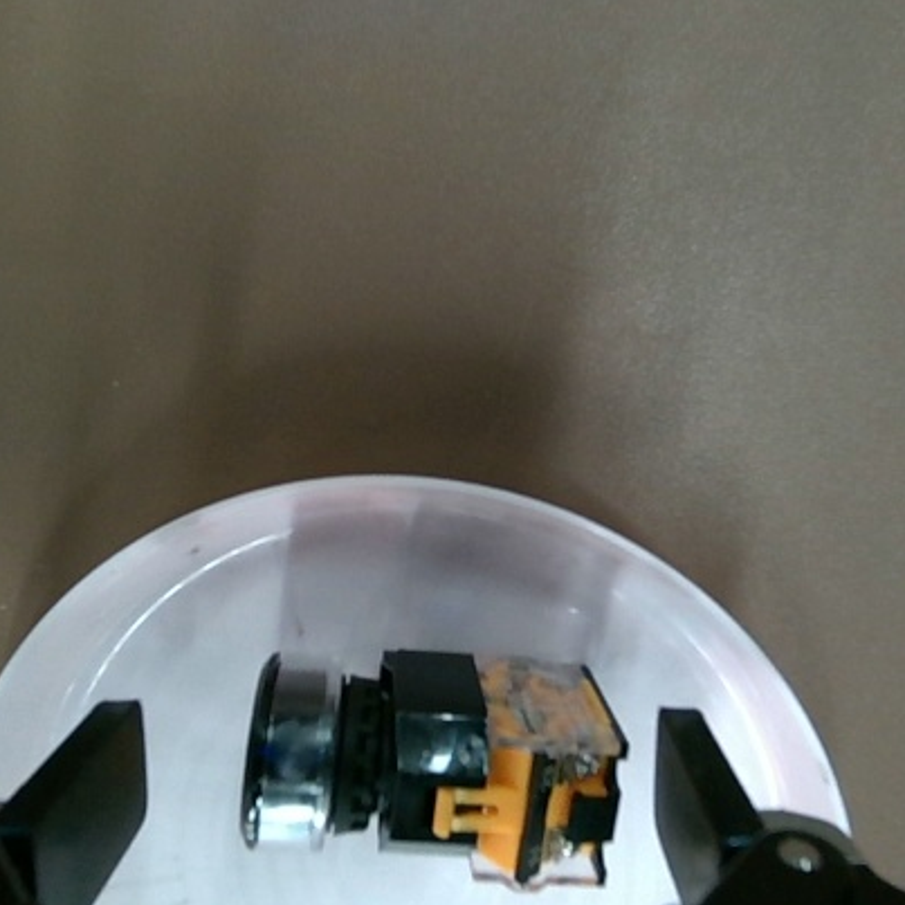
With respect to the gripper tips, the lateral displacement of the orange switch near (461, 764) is 1.0 centimeters to the right.
